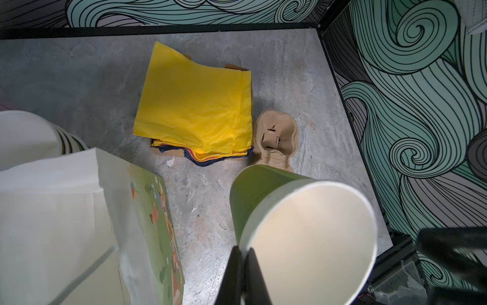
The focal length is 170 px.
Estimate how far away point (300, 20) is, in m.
0.60
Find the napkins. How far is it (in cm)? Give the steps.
Location: (194, 106)
Endpoints: (185, 156), (212, 67)
Apparent size = √((212 − 185)² + (156 − 67)²) = 93 px
Physical size ≈ 21.1 cm
Distance from the camera = focal length × physical size / apparent size = 170 × 21.1 / 93 = 38.6 cm
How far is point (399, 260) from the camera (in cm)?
50.4
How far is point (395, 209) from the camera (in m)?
0.55
